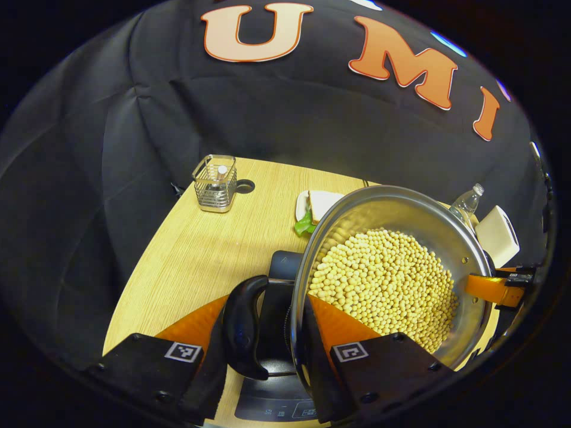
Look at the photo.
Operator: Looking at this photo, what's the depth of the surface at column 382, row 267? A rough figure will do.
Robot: About 19cm
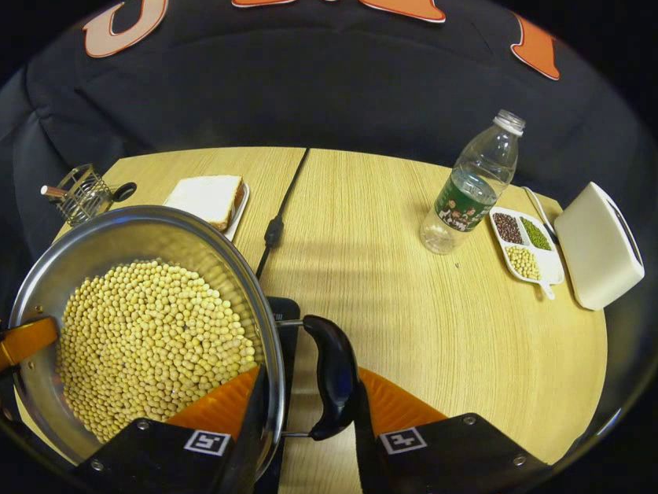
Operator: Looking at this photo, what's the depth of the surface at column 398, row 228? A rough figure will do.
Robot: About 36cm
